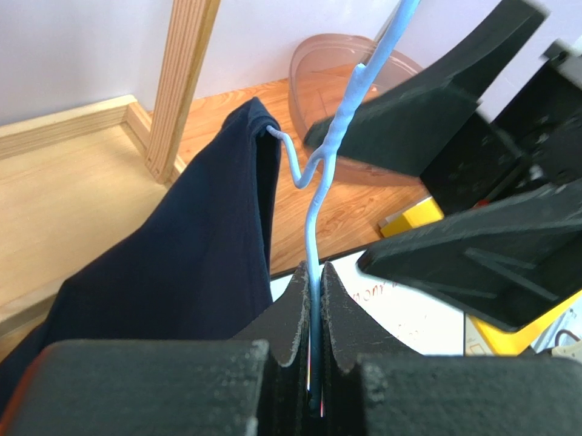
Prompt: How far back from the lens is the point at (42, 232)?
Response: The distance between the camera and the point at (42, 232) comes out to 21.2 inches.

Prompt: How far does the camera sit from the point at (486, 299)?
Response: The estimated depth of the point at (486, 299) from the camera is 6.2 inches.

Prompt: please estimate depth for the point at (51, 85)
Response: The camera is separated from the point at (51, 85) by 21.3 inches.

Prompt: Does the point at (346, 298) or the point at (141, 68) sit farther from the camera?
Response: Comparing the point at (346, 298) with the point at (141, 68), the object at greater depth is the point at (141, 68).

Prompt: Tell me the distance from the viewpoint to the point at (226, 31).
Response: The point at (226, 31) sits 25.6 inches from the camera.

